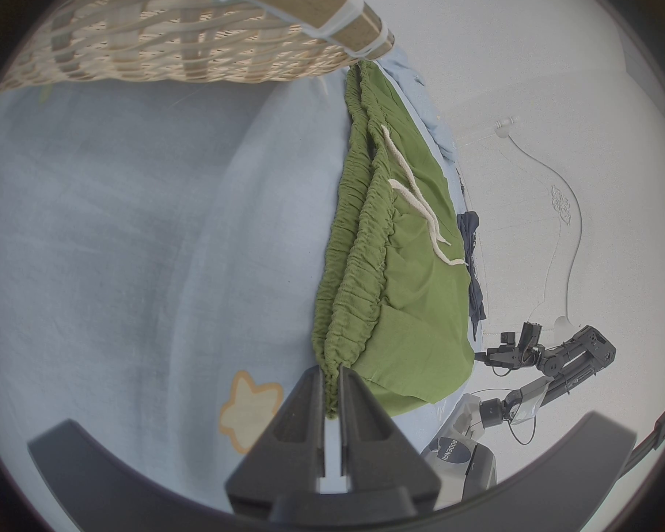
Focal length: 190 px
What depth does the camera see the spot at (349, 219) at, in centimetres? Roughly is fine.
12 cm
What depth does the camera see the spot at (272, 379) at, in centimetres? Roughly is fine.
7 cm
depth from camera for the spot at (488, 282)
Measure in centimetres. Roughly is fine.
80 cm
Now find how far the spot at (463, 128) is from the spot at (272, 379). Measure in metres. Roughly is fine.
1.83 m
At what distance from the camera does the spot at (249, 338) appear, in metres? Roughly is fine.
0.07 m
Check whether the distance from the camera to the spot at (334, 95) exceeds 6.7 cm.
yes
